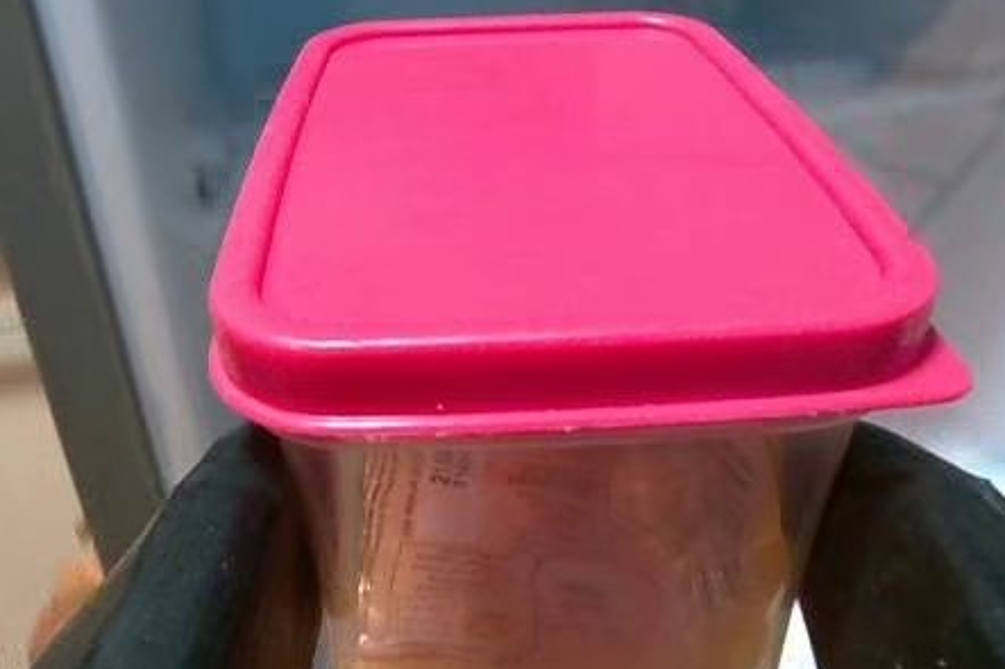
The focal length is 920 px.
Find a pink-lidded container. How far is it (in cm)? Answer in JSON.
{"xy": [566, 307], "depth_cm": 7.3}
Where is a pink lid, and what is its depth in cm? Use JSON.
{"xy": [550, 223], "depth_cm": 8.8}
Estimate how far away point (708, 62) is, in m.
0.13
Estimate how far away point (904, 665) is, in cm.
7.4
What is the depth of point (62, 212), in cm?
22.2
